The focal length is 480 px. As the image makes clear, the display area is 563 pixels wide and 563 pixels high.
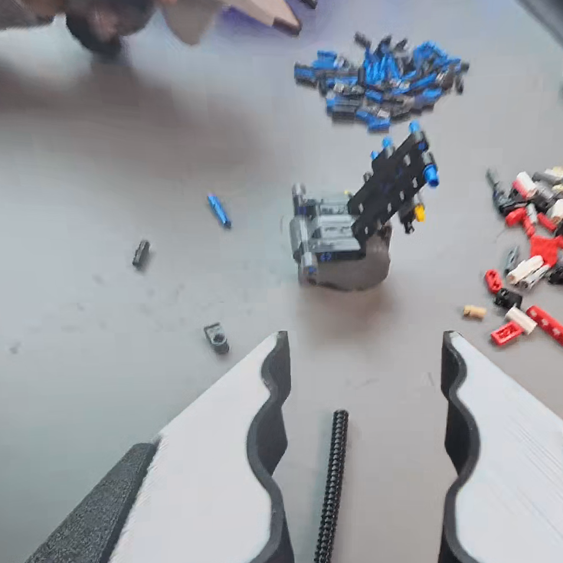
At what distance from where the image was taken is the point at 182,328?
0.827ft

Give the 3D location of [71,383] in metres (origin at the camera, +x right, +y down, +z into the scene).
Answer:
(-0.093, 0.050, 0.234)

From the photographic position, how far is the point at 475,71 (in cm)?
41.3

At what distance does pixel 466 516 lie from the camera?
6.6 centimetres

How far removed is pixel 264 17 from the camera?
317 millimetres

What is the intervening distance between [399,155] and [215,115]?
0.596 feet

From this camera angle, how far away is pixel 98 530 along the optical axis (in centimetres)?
7.4

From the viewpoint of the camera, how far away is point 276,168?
0.33 m

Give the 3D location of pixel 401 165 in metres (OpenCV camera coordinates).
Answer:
(0.057, -0.051, 0.227)

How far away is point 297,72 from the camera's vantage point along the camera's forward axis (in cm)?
39.8

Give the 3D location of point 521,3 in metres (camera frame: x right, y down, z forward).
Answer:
(0.238, -0.263, 0.495)

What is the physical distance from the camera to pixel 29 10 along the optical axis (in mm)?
360

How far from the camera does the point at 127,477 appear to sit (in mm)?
85
